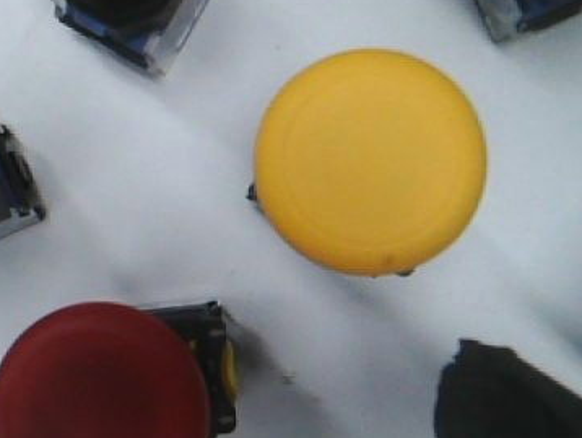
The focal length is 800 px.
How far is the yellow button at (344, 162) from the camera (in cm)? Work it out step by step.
Actual size: about 3.7 cm
Opposite edges: (256, 162), (485, 162)
Size in the image = 485 - 256 = 229 px
Distance from the camera = focal length * actual size / size in the image = 800 * 3.7 / 229 = 12.9 cm
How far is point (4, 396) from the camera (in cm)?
13.6
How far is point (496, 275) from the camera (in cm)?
20.0
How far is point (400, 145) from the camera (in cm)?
13.0
